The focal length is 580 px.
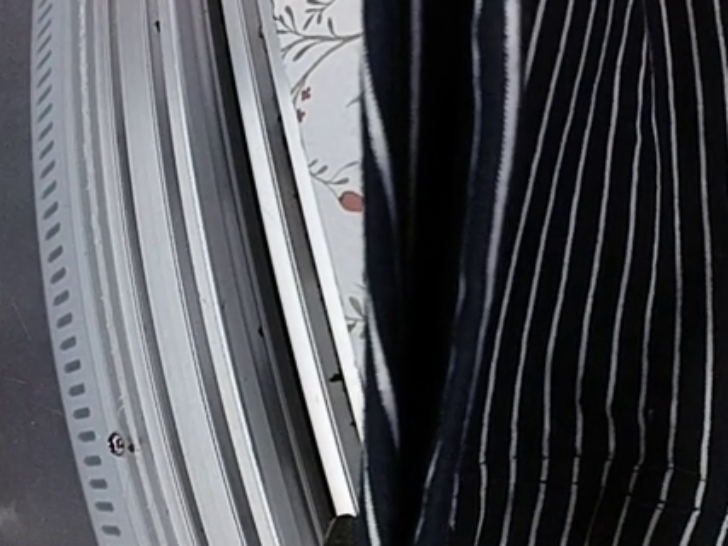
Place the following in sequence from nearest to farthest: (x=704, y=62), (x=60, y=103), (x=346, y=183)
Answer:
(x=704, y=62)
(x=346, y=183)
(x=60, y=103)

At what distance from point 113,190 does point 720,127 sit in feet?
0.716

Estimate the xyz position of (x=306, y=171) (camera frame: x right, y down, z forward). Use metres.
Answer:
(-0.017, -0.030, 0.172)

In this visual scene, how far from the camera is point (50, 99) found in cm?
26.5

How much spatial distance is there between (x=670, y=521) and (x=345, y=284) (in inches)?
4.15

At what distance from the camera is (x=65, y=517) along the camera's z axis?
261 mm

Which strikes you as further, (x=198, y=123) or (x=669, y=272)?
(x=198, y=123)

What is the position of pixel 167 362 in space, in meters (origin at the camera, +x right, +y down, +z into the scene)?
(-0.074, 0.034, 0.208)

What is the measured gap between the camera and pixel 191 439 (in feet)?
0.662

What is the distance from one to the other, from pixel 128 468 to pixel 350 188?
154mm

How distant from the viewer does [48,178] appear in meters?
0.262

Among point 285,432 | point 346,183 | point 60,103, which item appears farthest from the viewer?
point 60,103

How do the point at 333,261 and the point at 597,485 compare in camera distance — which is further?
the point at 333,261

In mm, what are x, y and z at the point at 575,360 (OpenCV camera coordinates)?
(47, 20, 122)

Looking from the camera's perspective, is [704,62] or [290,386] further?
[290,386]

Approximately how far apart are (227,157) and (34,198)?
0.458 feet

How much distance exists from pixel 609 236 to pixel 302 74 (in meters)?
0.106

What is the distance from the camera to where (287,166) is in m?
0.194

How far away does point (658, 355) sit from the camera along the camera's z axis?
11.1cm

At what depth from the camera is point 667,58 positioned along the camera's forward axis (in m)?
0.107

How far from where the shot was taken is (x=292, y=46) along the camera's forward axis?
17.5 cm

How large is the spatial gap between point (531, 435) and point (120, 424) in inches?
6.76

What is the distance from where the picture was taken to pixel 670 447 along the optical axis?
109 millimetres
